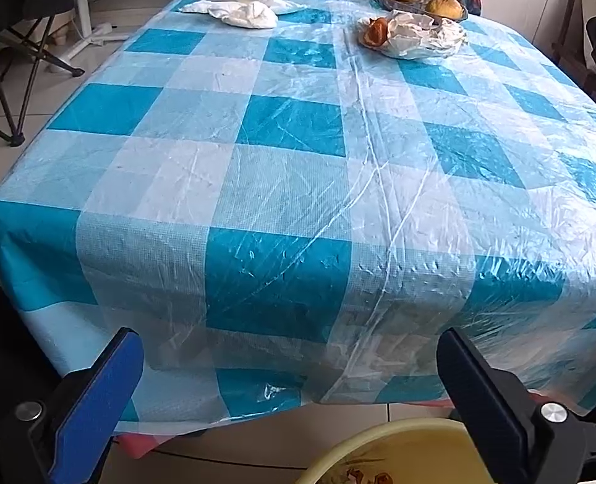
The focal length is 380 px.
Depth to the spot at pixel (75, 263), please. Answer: 14.1 cm
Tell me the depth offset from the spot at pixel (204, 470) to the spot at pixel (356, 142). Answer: -23.9 cm
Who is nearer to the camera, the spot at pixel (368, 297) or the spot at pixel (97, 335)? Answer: the spot at pixel (368, 297)
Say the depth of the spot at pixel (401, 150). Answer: 19.4 cm
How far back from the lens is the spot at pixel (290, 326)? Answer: 15.9 cm
